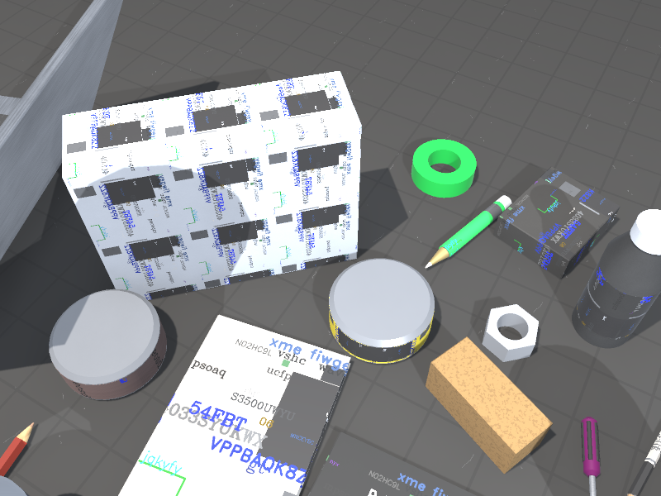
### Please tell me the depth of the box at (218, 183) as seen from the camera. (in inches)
19.1 inches.

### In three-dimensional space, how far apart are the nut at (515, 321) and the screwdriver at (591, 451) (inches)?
4.5 inches.

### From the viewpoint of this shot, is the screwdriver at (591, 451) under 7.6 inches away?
No.

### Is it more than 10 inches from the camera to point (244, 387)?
Yes.

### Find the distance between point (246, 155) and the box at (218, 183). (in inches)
1.3 inches.

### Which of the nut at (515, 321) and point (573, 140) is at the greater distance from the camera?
Point (573, 140).

